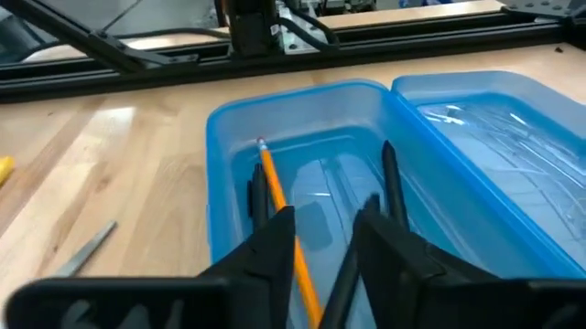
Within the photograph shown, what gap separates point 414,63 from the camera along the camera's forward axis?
32.6cm

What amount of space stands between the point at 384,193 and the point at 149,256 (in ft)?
0.498

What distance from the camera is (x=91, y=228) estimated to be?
0.195 m

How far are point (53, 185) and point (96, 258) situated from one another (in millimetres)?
93

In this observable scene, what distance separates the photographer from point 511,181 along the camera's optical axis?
19.6cm

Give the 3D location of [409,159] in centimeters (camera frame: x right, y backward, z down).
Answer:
(7.9, -20.4, -0.4)

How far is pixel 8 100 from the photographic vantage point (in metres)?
0.330

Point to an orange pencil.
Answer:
[279, 206]

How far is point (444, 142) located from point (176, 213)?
17.9cm

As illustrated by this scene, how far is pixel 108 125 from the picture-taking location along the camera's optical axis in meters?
0.285

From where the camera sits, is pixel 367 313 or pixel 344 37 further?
pixel 344 37

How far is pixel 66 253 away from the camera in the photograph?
0.600 ft

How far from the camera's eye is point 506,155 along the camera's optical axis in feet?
0.702

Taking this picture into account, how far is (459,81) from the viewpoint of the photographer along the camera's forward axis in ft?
0.900

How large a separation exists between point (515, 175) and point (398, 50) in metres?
0.192

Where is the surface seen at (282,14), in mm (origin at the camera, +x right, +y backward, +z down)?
(-14, -312, -161)

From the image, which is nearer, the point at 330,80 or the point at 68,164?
the point at 68,164

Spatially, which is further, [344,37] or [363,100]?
[344,37]
